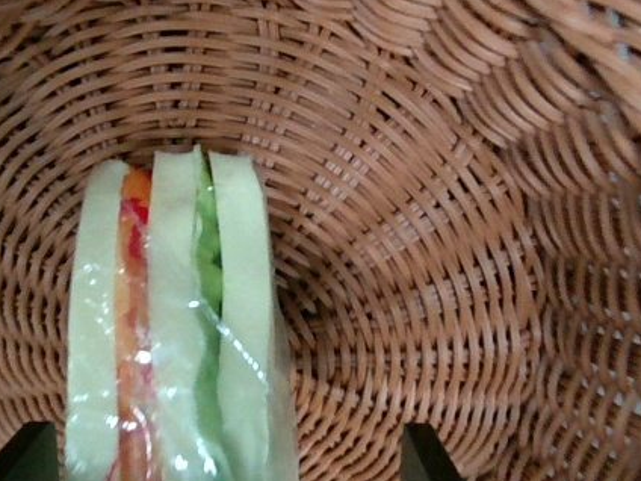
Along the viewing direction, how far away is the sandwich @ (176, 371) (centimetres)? 13.2 cm
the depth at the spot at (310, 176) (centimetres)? 17.3 cm
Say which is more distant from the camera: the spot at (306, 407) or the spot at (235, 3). the spot at (306, 407)
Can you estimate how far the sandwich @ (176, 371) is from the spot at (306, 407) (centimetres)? 7.8 cm
